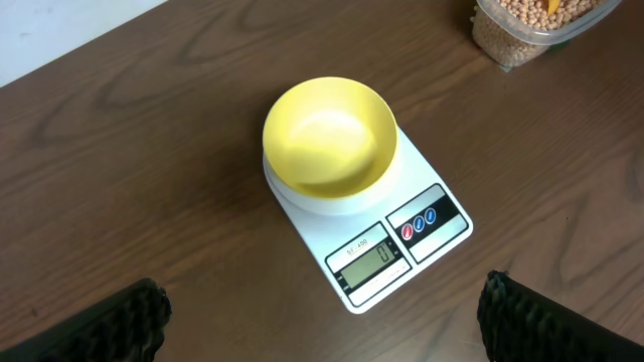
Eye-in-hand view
end effector tip to the pale yellow bowl at (329, 127) distance (mm) = 257
forward gripper travel left to the white kitchen scale at (374, 245) (mm) = 189
sideways offset of the white kitchen scale at (374, 245) from fingertips (mm; positive means right) = +49
